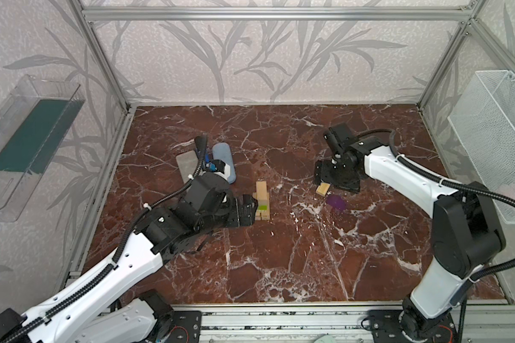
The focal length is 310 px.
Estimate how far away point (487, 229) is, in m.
0.487
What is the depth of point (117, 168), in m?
1.057
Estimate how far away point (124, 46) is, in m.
1.075
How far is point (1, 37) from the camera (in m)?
0.693
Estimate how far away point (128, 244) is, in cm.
49.5
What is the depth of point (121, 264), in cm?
47.0
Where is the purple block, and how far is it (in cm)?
(337, 201), 95.5 cm
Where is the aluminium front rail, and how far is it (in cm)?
(251, 324), 76.8 cm
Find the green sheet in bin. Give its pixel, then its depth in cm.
(38, 140), 64.7 cm
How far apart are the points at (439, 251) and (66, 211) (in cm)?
95.9
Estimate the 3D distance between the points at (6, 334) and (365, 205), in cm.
86.0
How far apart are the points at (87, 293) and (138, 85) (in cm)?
90.0
